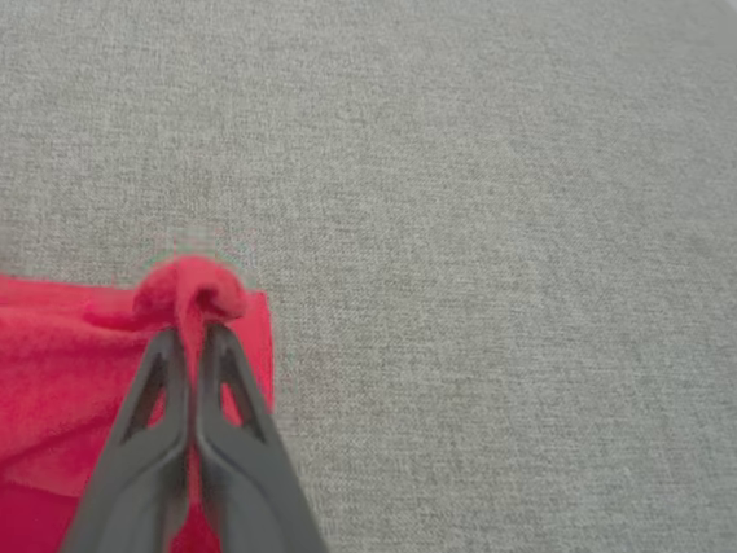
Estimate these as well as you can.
**How far does the camera sit from the spot at pixel [468, 209], in cm? Number only.**
20.8

**Between the spot at pixel [64, 464] and the spot at pixel [626, 280], which is at greater depth?**
spot at pixel [626, 280]

**What's the distance to the spot at pixel [238, 206] from the camera position, in cm? Number only.**
18.1

**Depth estimate for the spot at pixel [619, 549], please. Report lengths in cm. Number only.**
16.1

**From the camera, how far is the spot at pixel [539, 430], in cm? Number only.**
17.1

**Find the real distance, not the image one, between the spot at pixel [619, 549] and the spot at pixel [430, 137]. Report lengths in cm. Number only.**
13.3

